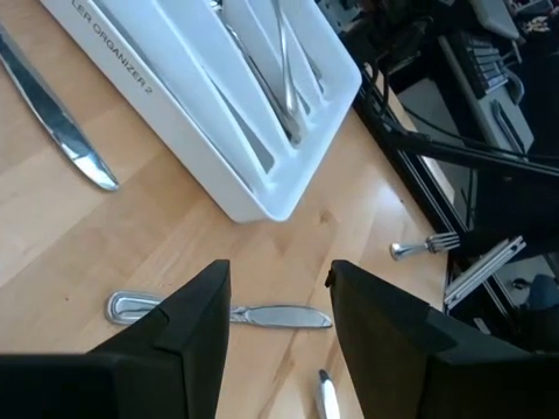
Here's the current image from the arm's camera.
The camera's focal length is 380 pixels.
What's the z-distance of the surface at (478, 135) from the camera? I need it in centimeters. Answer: 86.2 centimeters
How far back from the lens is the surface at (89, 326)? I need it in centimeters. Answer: 20.8 centimeters
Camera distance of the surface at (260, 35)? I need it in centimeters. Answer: 37.7 centimeters
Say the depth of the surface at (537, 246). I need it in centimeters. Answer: 57.8 centimeters
